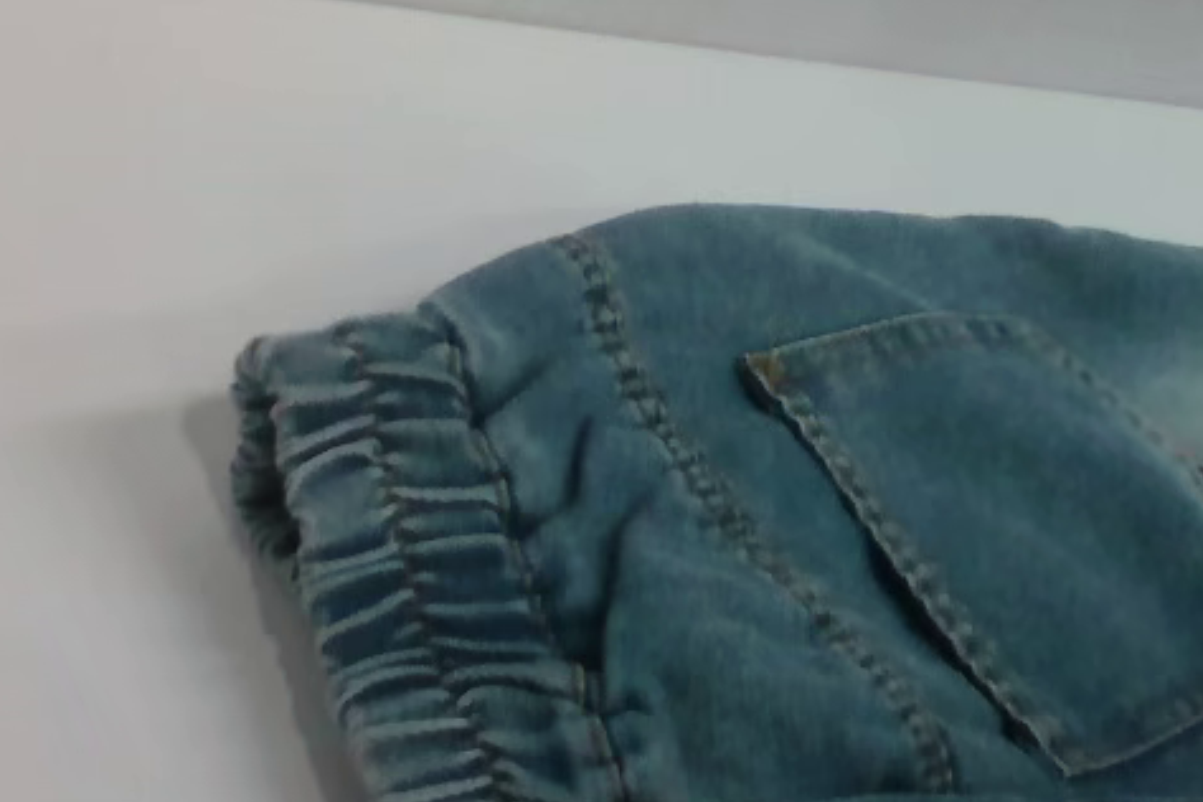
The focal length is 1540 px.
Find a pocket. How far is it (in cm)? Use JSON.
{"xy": [1062, 552], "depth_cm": 43.6}
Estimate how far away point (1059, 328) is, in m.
0.507
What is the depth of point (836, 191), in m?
0.514
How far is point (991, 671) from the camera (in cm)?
39.5
